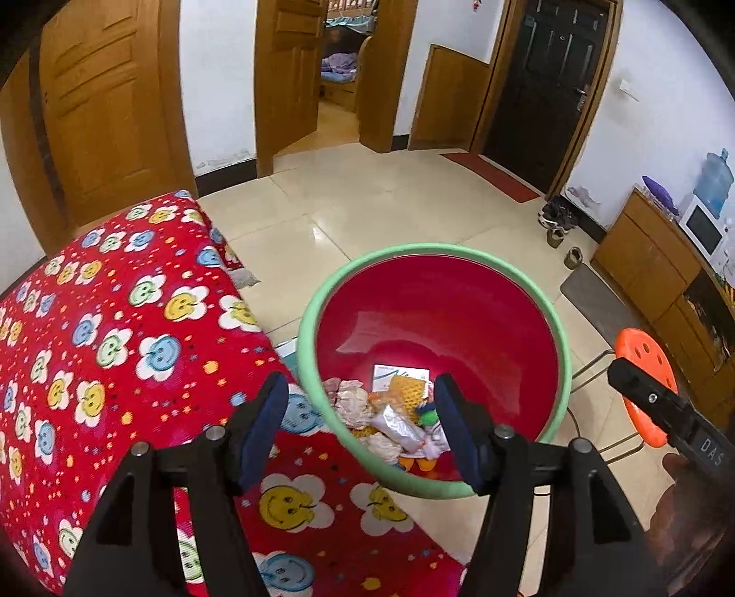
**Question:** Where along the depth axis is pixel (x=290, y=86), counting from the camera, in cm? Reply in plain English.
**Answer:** The estimated depth of pixel (x=290, y=86) from the camera is 141.7 cm.

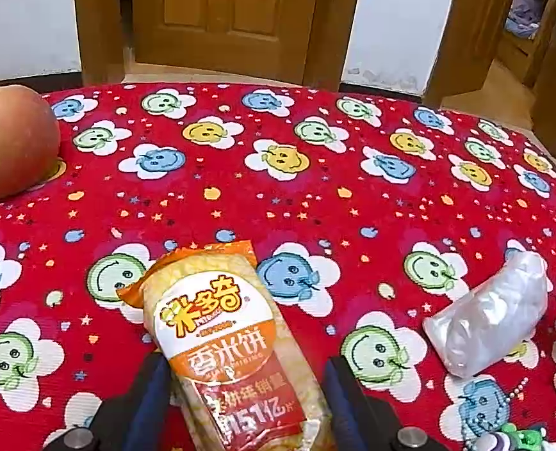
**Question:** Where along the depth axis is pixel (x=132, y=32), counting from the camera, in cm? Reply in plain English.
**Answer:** The estimated depth of pixel (x=132, y=32) from the camera is 159.7 cm.

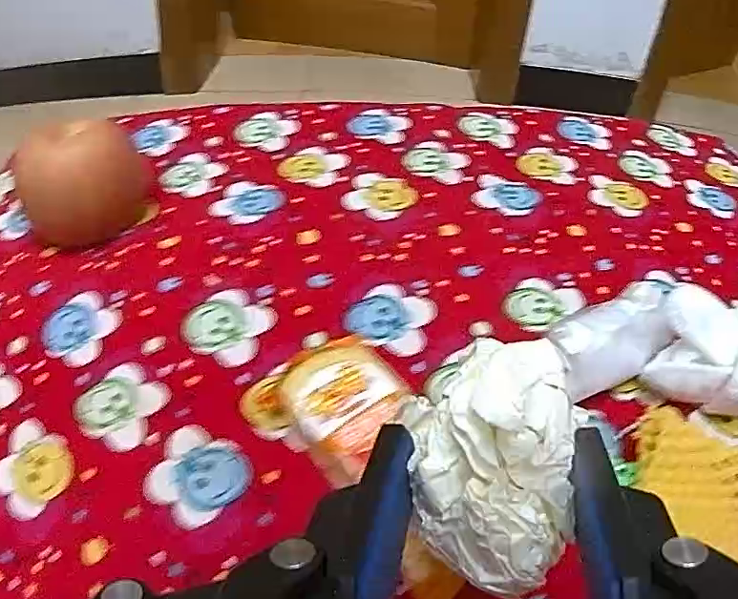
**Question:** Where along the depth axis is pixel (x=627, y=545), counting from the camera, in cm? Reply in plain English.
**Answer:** The estimated depth of pixel (x=627, y=545) from the camera is 7.5 cm.

